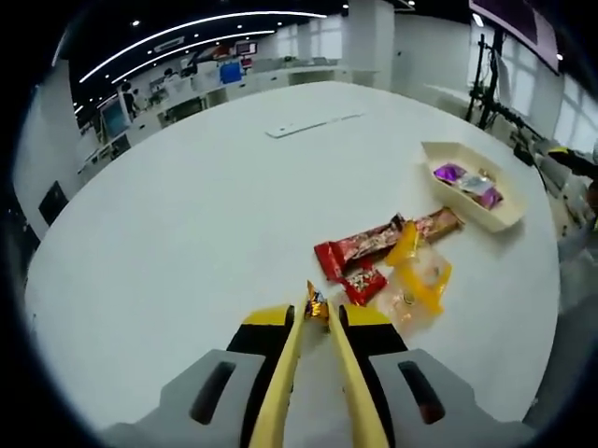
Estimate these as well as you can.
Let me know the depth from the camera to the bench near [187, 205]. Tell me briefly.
Estimated at 235 millimeters.
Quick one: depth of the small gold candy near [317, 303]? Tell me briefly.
Looks like 117 millimeters.
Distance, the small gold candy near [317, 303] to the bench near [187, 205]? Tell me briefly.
Approximately 227 millimeters.
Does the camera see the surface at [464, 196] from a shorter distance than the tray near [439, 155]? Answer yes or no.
yes
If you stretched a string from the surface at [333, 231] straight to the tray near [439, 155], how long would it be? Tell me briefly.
The distance is about 260 millimeters.
